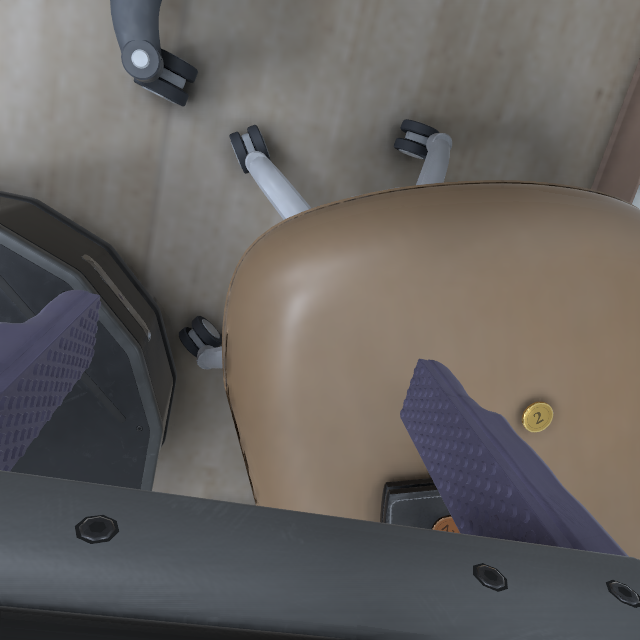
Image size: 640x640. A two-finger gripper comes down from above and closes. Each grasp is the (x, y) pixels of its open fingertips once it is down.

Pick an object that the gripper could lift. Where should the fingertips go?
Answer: [[511, 434], [557, 392]]

